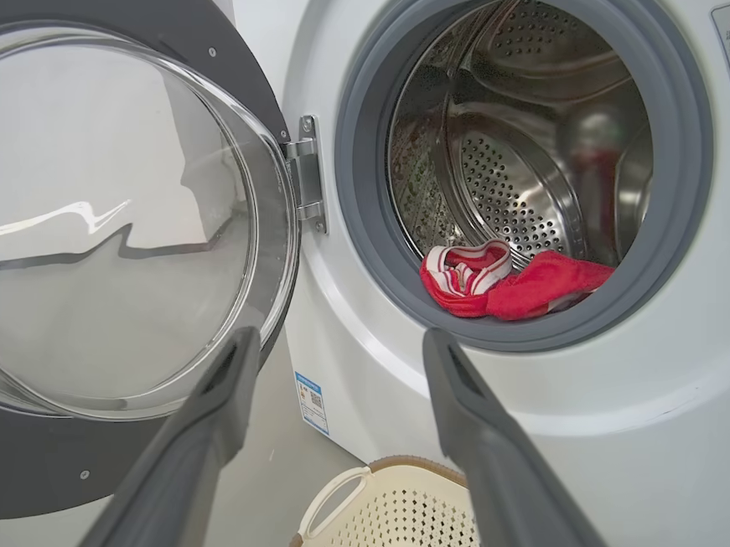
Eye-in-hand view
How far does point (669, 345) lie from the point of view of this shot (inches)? Estimated at 12.7 in.
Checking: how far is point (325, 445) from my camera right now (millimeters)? Around 732 mm.
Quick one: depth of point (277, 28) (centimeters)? Around 45.7 cm.
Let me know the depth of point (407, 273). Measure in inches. The depth is 20.5 in.
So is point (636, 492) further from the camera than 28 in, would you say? No.
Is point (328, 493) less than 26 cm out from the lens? No.
